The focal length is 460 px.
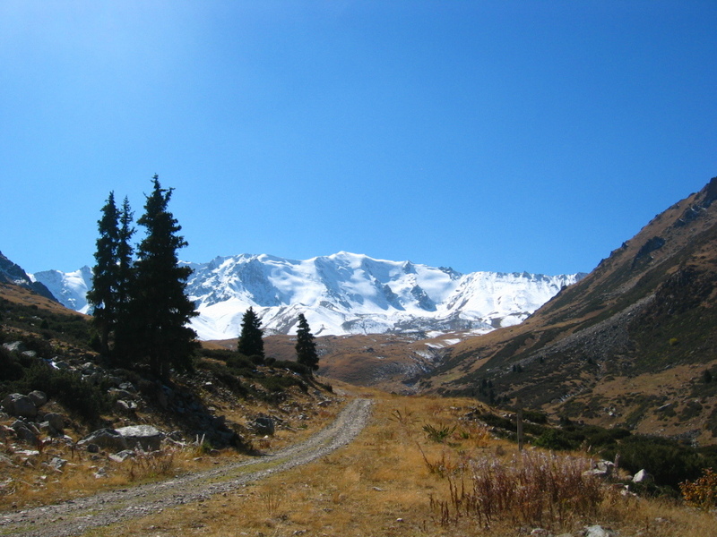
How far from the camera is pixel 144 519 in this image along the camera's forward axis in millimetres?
8883

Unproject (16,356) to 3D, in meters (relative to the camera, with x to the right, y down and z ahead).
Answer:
(-13.63, 3.52, 18.30)

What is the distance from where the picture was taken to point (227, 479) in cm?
1317

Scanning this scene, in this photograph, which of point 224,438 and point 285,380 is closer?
point 224,438

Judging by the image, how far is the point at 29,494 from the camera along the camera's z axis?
32.9 ft

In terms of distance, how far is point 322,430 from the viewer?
25859 millimetres

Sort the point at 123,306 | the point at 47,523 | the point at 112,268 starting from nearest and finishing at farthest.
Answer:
the point at 47,523
the point at 123,306
the point at 112,268

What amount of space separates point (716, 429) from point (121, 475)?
66.0 m

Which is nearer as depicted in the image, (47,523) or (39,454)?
(47,523)

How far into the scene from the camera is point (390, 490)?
1151cm

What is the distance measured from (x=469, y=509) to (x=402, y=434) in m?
14.9

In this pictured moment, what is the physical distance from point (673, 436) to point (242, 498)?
66.9 m

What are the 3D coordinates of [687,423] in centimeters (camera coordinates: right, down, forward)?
(4376, 2066, 6097)

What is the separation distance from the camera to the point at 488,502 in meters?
8.43

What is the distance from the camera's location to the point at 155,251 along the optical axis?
82.8ft

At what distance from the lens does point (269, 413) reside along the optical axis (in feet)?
92.3

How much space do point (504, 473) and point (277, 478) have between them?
724 cm

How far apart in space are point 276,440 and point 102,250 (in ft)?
67.1

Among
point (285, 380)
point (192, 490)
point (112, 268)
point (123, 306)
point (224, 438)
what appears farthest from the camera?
point (285, 380)

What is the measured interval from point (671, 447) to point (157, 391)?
67.0 feet

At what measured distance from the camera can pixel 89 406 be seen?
53.6ft

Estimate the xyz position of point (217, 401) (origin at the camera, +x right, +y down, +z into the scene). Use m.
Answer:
(-8.14, 7.68, 26.47)
